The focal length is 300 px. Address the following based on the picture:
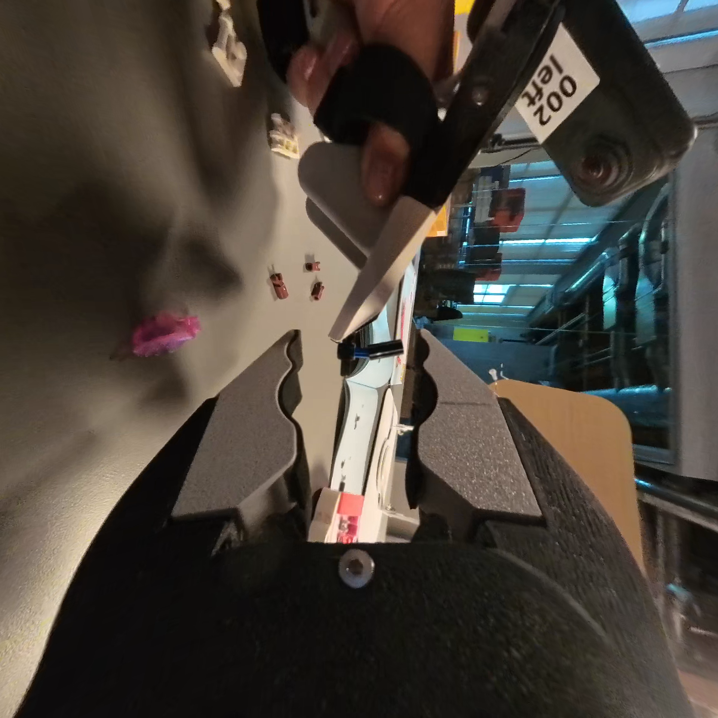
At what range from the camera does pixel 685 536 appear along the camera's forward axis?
256.0 centimetres

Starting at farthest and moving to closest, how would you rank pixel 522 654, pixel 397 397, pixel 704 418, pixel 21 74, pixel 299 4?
1. pixel 704 418
2. pixel 397 397
3. pixel 299 4
4. pixel 21 74
5. pixel 522 654

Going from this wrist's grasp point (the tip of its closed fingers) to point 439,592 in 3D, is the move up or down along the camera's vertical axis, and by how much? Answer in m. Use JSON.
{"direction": "down", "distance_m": 0.050}

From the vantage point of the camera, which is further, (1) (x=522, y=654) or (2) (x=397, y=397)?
(2) (x=397, y=397)

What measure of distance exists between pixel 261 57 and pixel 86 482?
0.19 meters

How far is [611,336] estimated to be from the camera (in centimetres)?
388.9

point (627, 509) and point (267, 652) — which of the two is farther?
point (627, 509)

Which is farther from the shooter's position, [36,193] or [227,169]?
[227,169]

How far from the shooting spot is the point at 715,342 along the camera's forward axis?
2235 mm

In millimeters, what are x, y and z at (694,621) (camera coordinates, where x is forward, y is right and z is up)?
(2208, 2461, -1923)

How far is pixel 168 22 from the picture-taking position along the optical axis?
3.93 inches

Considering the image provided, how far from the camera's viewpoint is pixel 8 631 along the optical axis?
0.07 meters

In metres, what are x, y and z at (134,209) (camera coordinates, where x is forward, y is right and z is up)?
(0.095, -0.071, 0.047)

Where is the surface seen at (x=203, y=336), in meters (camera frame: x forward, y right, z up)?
(0.125, -0.065, 0.009)

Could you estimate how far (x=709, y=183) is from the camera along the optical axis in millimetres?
2401

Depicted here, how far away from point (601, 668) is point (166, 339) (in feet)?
0.42

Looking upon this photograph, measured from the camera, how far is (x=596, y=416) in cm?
47.5

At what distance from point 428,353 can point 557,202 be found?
542.7cm

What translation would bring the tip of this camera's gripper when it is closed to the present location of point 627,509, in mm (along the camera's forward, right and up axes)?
(282, 388, -230)

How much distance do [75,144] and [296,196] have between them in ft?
0.39

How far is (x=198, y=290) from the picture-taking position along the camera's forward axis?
12.1 cm

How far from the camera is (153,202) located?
0.10 meters

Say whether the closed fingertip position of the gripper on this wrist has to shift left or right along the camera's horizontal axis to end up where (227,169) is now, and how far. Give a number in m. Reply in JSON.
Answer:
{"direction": "left", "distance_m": 0.056}

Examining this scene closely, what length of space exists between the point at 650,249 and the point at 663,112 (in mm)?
4295

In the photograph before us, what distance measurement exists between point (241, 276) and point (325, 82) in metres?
0.09

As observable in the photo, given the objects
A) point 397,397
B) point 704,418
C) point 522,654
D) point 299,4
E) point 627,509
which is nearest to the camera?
point 522,654

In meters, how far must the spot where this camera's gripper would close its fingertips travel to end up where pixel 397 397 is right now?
0.48
